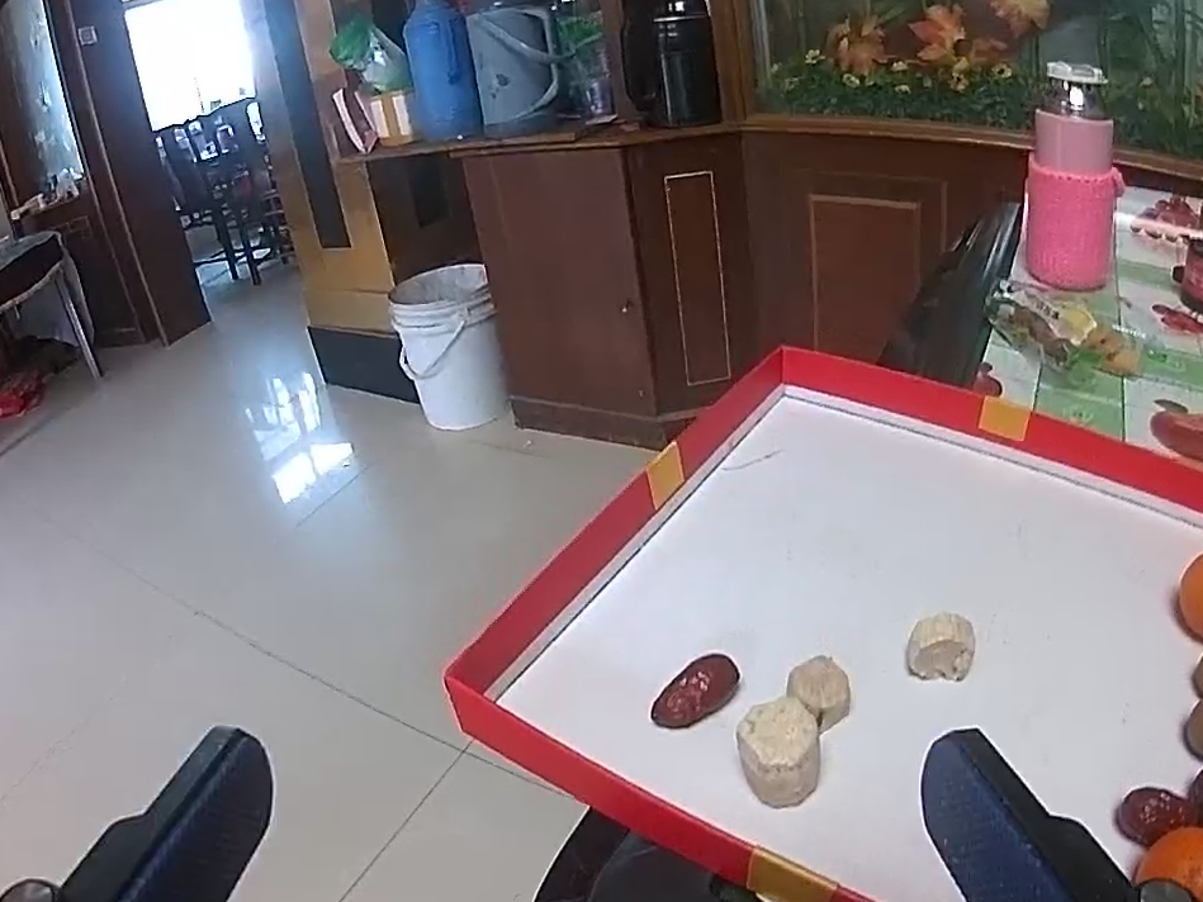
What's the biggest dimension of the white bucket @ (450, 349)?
Tip to tip, the white bucket @ (450, 349) measures about 444 millimeters.
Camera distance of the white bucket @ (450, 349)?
From where the picture was taken, the white bucket @ (450, 349) is about 1901 millimeters away.
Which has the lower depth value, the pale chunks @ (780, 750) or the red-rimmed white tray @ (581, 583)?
Of the pale chunks @ (780, 750) and the red-rimmed white tray @ (581, 583), the one in front from the camera's view is the pale chunks.
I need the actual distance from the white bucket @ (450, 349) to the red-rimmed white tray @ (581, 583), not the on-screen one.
Taking depth into account, the white bucket @ (450, 349) and the red-rimmed white tray @ (581, 583) are 1700 millimeters apart.
